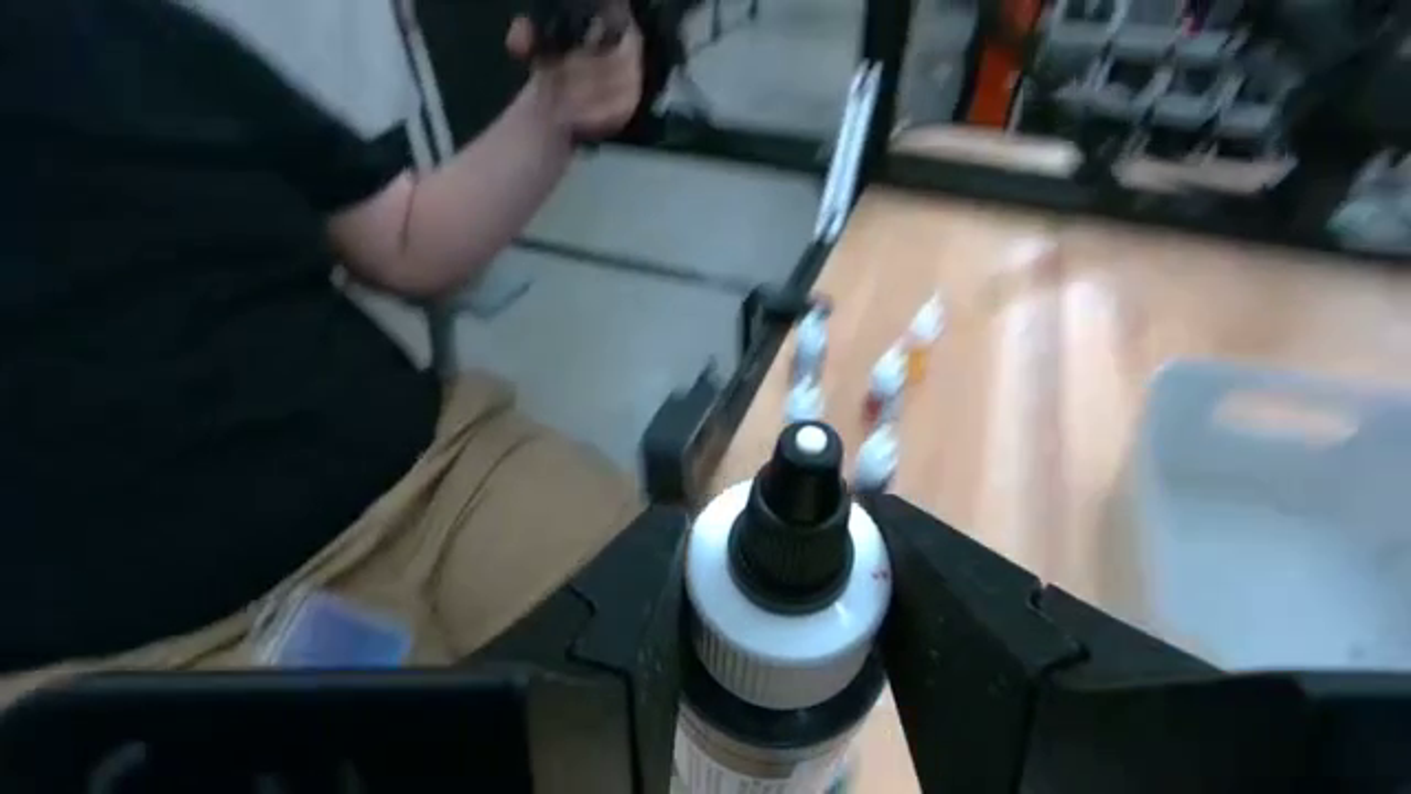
Of the dark shirt and the shoulder, the camera is closer to the shoulder.
The dark cap is at a depth of 8 cm.
The estimated distance from the dark cap at (794,561) to the dark shirt at (201,290) is 58 cm.
